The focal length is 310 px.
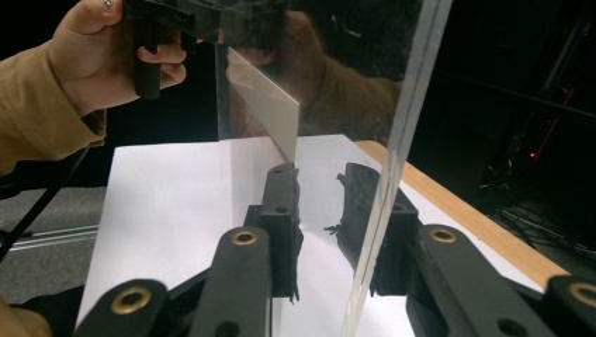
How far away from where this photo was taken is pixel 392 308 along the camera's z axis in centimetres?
32.7

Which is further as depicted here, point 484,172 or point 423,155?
point 423,155

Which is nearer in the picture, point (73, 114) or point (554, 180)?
point (73, 114)

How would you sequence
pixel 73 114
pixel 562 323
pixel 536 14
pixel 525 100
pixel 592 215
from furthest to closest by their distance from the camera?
pixel 592 215 > pixel 536 14 > pixel 525 100 > pixel 73 114 > pixel 562 323

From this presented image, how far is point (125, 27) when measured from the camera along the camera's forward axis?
0.970 feet

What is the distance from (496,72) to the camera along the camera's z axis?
143.3 centimetres

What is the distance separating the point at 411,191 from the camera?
0.554 meters

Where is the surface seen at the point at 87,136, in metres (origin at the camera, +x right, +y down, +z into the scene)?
(-0.231, -0.035, 0.334)

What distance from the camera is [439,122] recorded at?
163.8 cm

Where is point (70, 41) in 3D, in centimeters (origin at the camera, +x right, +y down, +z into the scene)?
(-19.8, -11.1, 26.6)

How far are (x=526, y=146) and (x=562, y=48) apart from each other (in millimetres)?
533

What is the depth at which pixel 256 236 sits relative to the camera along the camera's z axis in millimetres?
70

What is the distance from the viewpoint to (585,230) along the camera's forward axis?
4.869 feet

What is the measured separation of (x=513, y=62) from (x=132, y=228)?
164.2cm

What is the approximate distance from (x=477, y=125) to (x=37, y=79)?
5.447ft

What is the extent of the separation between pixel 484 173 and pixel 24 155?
1.751 meters

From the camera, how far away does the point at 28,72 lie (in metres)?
0.289

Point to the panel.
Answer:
[394, 141]
